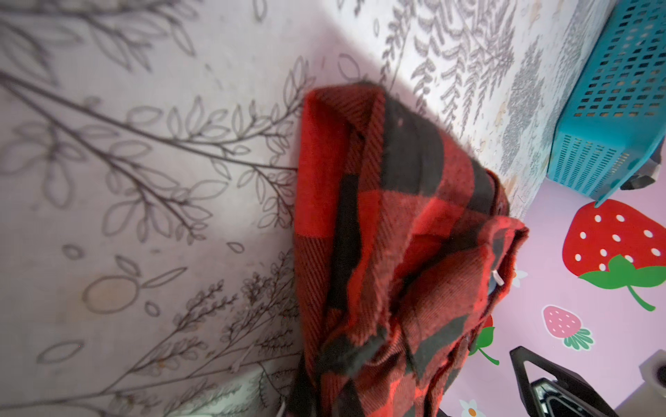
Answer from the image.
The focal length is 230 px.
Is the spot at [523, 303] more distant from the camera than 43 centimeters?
yes
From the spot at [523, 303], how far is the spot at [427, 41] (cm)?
~74.1 centimeters
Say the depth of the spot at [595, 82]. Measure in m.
~0.345 meters
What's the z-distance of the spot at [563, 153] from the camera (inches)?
~16.5 inches
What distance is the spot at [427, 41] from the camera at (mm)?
~91 millimeters
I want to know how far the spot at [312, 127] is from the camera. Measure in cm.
~6.5 centimeters
